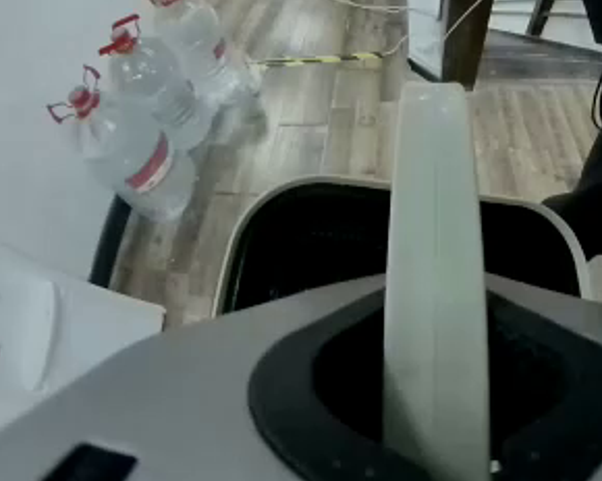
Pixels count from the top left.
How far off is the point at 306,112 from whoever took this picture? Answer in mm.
1202 mm
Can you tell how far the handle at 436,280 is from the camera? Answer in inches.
3 in
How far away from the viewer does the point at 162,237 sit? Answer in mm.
1203 mm
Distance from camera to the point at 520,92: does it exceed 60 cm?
yes
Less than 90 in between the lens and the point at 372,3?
yes
